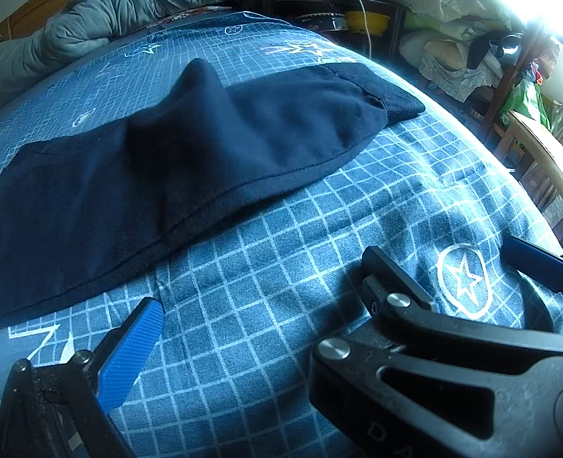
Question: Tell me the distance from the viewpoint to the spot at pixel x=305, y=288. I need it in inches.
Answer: 4.2 inches

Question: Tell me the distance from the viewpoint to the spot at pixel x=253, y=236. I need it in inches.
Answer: 4.8 inches

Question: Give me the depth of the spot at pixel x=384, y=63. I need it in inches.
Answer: 43.0 inches

